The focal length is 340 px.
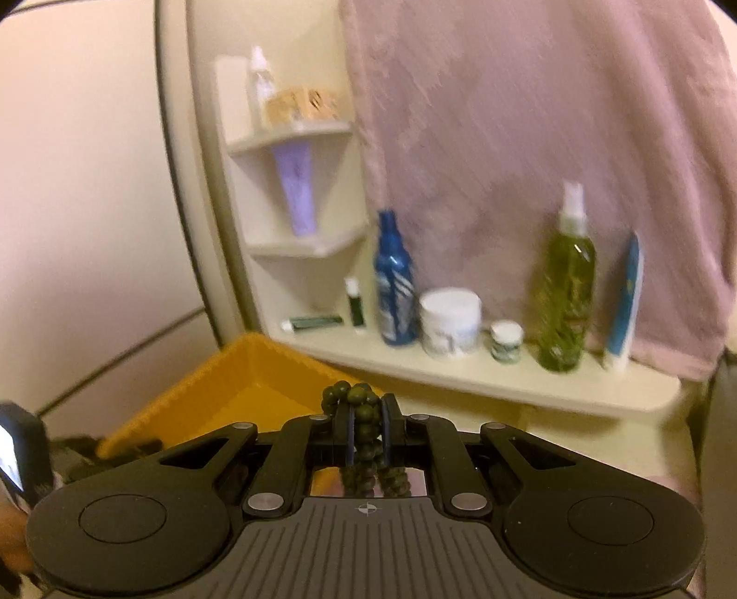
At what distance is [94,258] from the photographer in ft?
1.328

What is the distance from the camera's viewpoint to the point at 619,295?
0.282m

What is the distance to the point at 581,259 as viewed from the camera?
10.33 inches

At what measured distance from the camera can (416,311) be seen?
385mm

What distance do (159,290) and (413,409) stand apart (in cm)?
44.9

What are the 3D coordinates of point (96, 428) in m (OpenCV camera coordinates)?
(-0.450, 0.206, 0.413)

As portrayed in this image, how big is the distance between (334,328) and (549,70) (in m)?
0.397

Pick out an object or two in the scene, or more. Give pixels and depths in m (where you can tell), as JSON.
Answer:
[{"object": "white jar", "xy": [452, 327], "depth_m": 0.339}, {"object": "blue spray bottle", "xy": [393, 280], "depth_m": 0.364}, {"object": "cream shelf", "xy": [460, 373], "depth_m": 0.334}, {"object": "dark green bead bracelet", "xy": [356, 398]}, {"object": "pink towel", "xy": [530, 114], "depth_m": 0.264}, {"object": "green bottle", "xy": [567, 284], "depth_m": 0.275}]

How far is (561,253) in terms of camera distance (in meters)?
0.275

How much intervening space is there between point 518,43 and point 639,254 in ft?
0.731

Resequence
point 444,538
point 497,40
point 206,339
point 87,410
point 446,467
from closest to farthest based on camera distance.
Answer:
point 444,538, point 446,467, point 497,40, point 87,410, point 206,339

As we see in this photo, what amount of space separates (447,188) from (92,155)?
0.512 m

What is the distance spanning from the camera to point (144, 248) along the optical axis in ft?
1.571

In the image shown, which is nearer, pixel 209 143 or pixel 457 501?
pixel 457 501

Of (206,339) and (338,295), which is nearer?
(338,295)

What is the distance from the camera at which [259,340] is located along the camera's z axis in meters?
0.443

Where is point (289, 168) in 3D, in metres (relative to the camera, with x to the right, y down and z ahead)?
(-0.090, -0.151, 0.373)

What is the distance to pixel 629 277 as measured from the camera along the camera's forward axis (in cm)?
25.7
